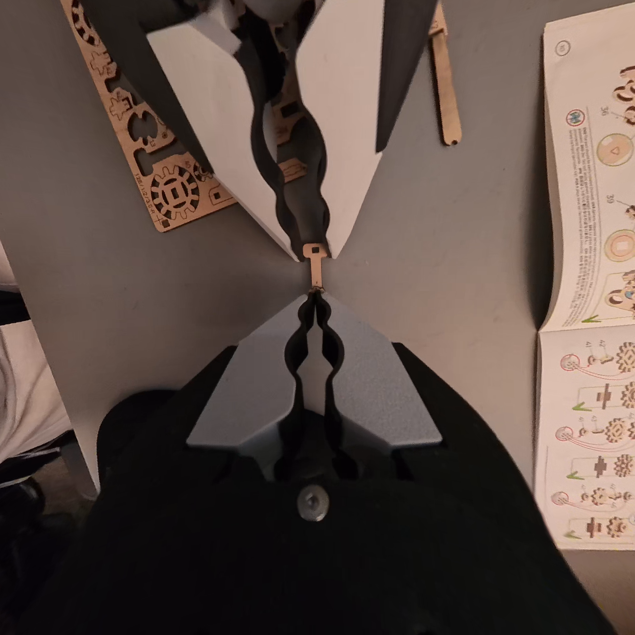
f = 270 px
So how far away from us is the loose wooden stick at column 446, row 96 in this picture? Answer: About 13.5 centimeters
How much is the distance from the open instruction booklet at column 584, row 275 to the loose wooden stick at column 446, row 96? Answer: About 11.3 centimeters
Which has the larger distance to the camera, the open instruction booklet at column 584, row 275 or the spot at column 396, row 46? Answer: The open instruction booklet at column 584, row 275
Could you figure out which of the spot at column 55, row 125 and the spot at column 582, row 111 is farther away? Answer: The spot at column 55, row 125
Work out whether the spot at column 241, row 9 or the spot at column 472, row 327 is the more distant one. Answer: The spot at column 472, row 327
